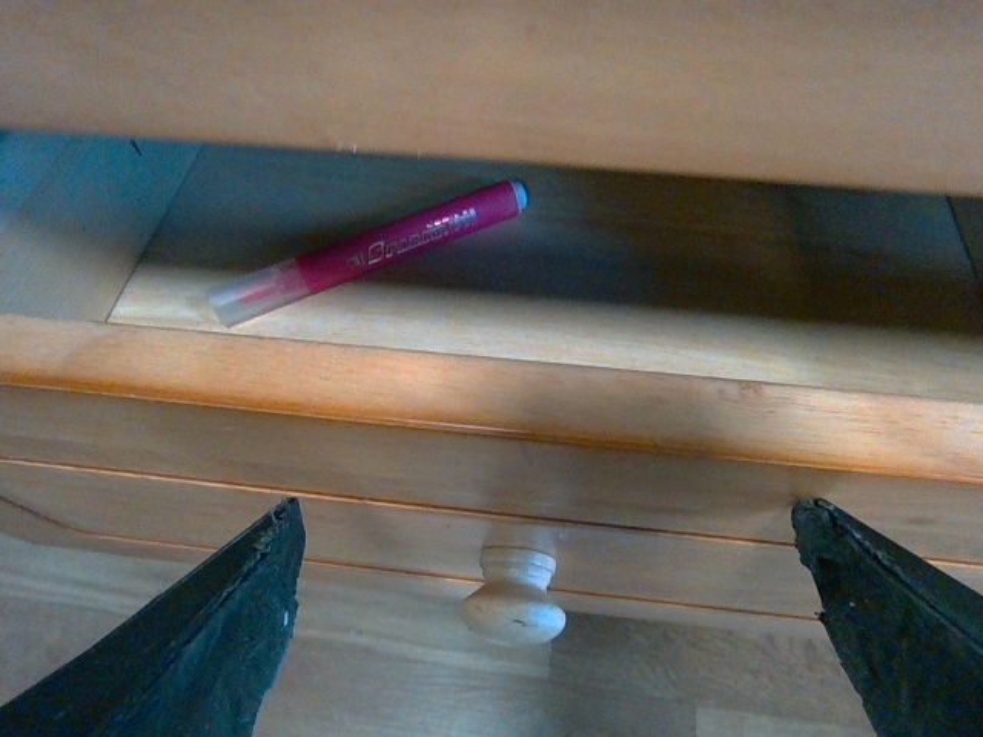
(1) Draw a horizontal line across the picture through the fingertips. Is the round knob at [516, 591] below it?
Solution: yes
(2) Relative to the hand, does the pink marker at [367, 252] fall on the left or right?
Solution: left
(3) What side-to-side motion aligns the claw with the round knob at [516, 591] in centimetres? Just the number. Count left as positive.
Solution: 0.3
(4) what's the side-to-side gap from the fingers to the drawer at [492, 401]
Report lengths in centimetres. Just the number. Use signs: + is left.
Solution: 0.8
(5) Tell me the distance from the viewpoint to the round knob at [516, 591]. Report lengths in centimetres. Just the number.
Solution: 12.8
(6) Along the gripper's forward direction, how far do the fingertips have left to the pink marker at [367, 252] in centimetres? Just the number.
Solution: 14.8
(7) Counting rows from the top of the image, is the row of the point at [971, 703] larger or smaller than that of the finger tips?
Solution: larger
